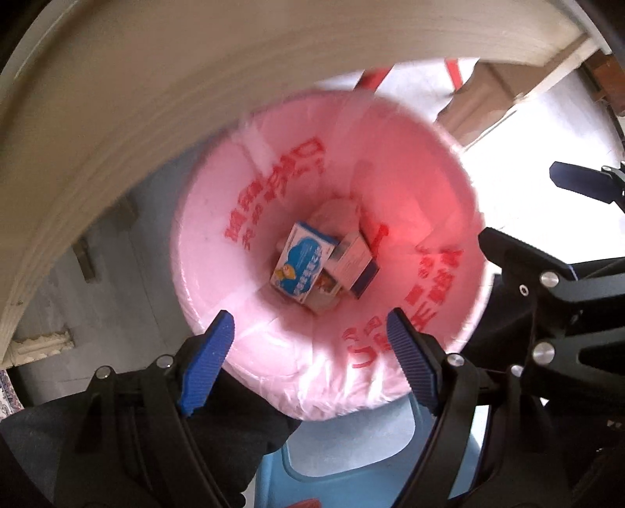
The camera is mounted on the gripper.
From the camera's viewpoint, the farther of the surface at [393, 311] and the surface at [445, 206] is the surface at [445, 206].
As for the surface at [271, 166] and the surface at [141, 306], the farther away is the surface at [141, 306].
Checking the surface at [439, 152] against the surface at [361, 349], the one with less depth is the surface at [439, 152].
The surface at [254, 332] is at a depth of 8.5 inches.
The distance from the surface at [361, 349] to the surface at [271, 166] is 8.1 inches.
